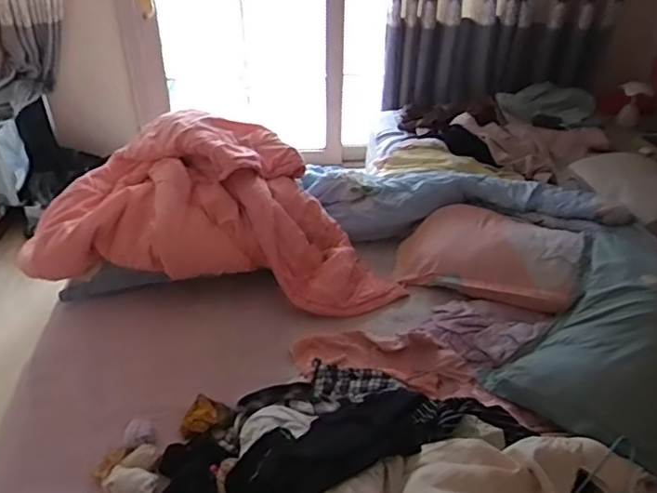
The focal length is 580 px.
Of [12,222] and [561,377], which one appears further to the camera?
[12,222]

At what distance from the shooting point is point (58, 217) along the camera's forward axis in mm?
1615

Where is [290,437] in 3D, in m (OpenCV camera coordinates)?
(-0.077, 0.385, 1.179)

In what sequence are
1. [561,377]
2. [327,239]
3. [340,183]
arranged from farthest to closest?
1. [340,183]
2. [327,239]
3. [561,377]

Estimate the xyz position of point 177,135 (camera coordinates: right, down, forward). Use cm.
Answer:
(-43.3, -32.0, 168.9)

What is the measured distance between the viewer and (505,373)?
1.400 m

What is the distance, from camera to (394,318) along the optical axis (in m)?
1.644

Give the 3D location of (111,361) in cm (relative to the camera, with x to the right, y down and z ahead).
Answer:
(-56.5, 29.8, 152.9)

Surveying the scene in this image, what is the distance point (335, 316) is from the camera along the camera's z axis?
1578 millimetres

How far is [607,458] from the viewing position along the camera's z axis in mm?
1184

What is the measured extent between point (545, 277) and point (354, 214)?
0.623 m

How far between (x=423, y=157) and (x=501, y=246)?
2.026 feet

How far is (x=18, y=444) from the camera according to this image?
1.380 meters

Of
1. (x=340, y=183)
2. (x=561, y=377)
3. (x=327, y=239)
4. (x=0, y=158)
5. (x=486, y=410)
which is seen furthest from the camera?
(x=0, y=158)

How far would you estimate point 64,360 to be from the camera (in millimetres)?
1496

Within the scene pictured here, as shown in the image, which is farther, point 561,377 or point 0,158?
point 0,158

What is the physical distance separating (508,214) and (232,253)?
91.5cm

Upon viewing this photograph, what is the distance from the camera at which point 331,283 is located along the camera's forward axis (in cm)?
160.3

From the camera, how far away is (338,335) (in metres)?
1.534

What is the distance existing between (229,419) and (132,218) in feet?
1.990

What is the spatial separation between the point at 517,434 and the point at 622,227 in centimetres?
89.3

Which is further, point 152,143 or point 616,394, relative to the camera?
point 152,143

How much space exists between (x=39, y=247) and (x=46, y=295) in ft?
2.293
